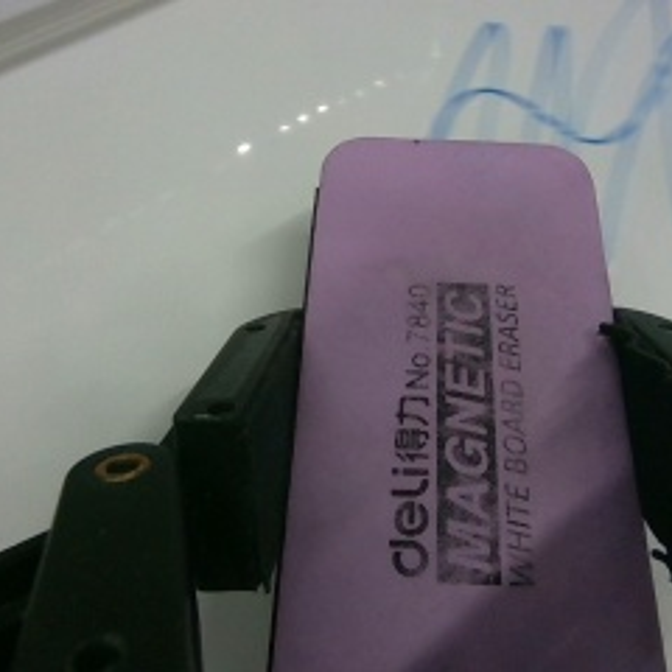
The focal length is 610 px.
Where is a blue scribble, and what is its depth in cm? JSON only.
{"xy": [555, 105], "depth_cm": 15.9}
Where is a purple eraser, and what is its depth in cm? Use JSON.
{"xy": [466, 561], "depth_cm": 7.5}
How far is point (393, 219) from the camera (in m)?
0.097
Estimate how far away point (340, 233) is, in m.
0.096
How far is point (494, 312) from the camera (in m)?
0.090
